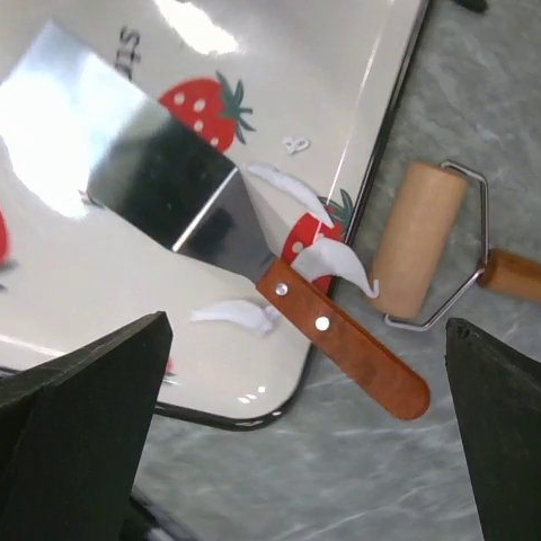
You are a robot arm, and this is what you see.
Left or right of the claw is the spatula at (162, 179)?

left

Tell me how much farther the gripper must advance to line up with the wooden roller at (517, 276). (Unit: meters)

0.118 m

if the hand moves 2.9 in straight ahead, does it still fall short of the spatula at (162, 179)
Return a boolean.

true

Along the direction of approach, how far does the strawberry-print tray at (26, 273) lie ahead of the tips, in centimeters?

11.7 cm

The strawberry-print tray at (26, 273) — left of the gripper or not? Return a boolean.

true

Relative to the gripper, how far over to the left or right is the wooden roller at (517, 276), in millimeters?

right by 132 mm

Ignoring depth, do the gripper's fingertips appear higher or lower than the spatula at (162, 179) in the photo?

lower

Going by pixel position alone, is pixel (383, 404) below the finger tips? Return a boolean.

true

